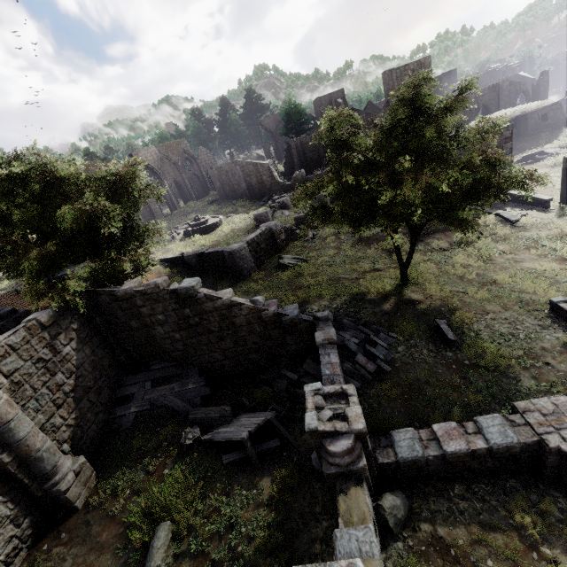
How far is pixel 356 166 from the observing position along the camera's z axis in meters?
12.1

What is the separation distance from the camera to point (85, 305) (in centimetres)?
1073

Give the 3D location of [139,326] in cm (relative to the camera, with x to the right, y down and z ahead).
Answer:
(-604, 180, 1189)

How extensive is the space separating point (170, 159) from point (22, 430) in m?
45.6

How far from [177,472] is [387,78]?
153 feet

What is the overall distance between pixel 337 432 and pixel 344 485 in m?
1.06

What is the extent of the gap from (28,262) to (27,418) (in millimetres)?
5661

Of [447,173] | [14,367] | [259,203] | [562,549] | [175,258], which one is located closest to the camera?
[562,549]

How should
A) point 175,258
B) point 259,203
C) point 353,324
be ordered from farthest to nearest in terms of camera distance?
point 259,203
point 175,258
point 353,324

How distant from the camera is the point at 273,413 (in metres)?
9.62

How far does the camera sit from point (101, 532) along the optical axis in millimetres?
7953

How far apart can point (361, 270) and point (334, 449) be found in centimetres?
1373

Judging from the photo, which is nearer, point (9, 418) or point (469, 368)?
point (9, 418)

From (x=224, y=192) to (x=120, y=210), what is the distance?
110ft

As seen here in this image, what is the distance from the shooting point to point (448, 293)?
14.5 metres

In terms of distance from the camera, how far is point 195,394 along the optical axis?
11.9 m

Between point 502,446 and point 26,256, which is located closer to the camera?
point 502,446

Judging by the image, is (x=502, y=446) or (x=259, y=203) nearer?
(x=502, y=446)

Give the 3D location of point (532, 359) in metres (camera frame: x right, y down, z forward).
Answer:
(9.11, 2.78, 10.39)

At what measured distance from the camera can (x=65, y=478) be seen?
8484 millimetres

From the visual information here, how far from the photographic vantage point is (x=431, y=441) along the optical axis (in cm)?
755

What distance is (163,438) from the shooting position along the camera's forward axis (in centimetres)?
1038

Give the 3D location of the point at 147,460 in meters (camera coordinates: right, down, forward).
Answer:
(-4.62, 6.01, 9.63)
